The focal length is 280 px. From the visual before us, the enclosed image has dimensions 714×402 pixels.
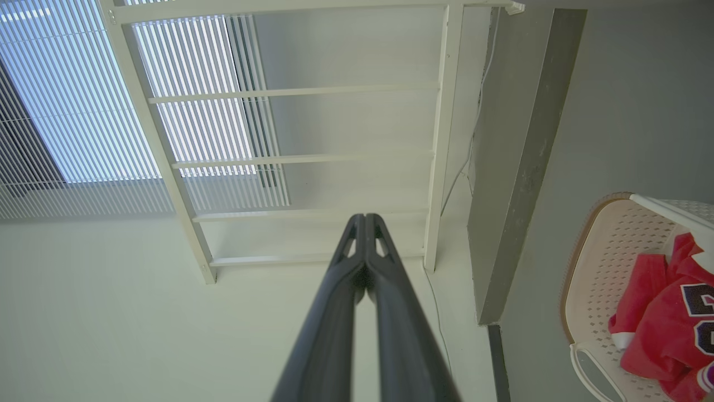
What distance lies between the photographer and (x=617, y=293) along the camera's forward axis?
1.494ft

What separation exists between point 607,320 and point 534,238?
344 millimetres

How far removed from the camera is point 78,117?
1.017 m

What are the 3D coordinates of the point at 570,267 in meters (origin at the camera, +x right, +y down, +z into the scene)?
(0.367, 0.115, 0.457)

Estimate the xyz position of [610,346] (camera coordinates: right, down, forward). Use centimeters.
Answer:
(42.6, 24.6, 43.7)

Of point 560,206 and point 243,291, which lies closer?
point 560,206

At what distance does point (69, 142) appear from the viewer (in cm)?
106.7

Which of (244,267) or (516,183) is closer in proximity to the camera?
(516,183)

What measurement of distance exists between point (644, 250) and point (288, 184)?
3.470 feet

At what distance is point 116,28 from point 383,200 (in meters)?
0.989

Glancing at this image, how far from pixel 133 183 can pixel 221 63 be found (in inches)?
28.07

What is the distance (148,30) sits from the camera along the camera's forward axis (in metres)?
0.756

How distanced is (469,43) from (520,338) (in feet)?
3.227

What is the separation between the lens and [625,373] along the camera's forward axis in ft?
1.310

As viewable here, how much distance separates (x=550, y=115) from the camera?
649 mm

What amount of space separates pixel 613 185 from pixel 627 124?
0.115m

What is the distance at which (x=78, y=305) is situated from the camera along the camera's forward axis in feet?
3.481

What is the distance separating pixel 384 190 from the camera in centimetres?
115.0

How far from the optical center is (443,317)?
1024 mm

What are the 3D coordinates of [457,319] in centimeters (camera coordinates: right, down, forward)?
(37.9, 45.1, 102.2)
